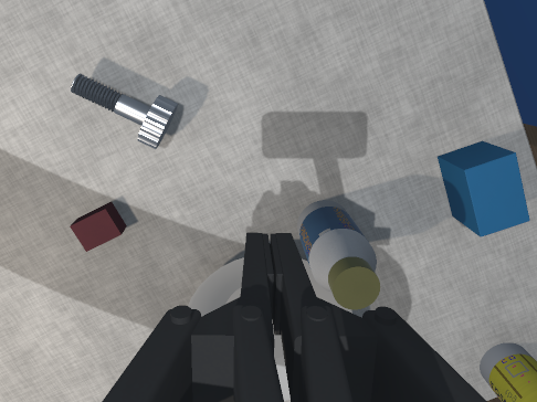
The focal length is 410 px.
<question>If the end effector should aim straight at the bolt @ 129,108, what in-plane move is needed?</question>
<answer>left 8.9 centimeters, up 2.5 centimeters</answer>
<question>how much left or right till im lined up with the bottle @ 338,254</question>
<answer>right 5.5 centimeters</answer>
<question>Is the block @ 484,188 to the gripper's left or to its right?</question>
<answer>right</answer>
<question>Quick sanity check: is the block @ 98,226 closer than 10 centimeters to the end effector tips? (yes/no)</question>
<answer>no</answer>
